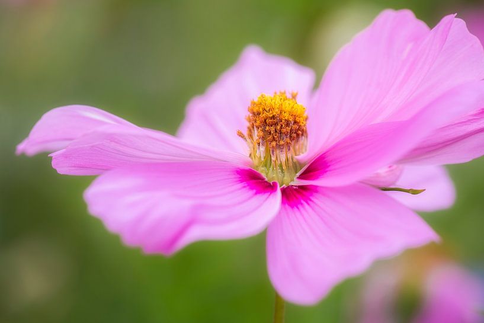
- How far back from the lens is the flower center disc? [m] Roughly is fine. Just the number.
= 0.14
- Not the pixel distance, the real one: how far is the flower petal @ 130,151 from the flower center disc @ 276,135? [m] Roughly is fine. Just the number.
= 0.03
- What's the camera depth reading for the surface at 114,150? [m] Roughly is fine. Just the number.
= 0.12
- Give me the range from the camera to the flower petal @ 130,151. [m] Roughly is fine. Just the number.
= 0.12
